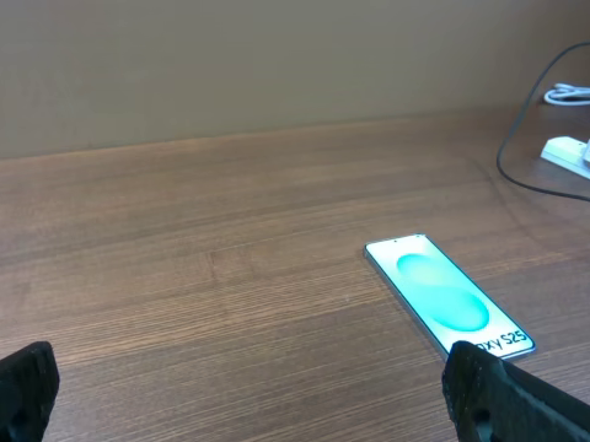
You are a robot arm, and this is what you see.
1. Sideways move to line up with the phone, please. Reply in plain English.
Measured left/right from the fingertips, the phone sits 0.159 m to the right.
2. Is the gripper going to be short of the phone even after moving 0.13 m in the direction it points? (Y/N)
Y.
